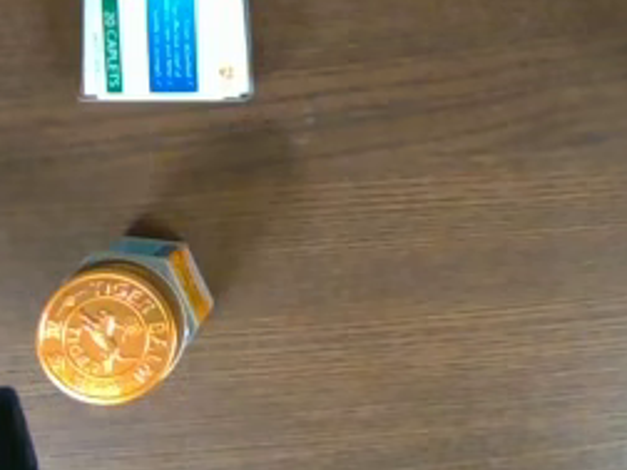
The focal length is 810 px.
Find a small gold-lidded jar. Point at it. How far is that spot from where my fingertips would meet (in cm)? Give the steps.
Where the fingertips would meet: pixel (423, 429), depth ~ 9.5 cm
Small gold-lidded jar: pixel (125, 312), depth ~ 22.2 cm
Ahead = object depth - fingertip depth = 22.2 - 9.5 = 12.7 cm
Right of the fingertips ~ -8.3 cm
Down from the fingertips ~ 1.3 cm
Total distance = sqrt(ahead**2 + right**2 + down**2) = sqrt(12.7**2 + (-8.3)**2 + 1.3**2) = 15.2 cm
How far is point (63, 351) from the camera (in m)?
0.22
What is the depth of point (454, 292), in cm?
28.5
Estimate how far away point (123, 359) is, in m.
0.22
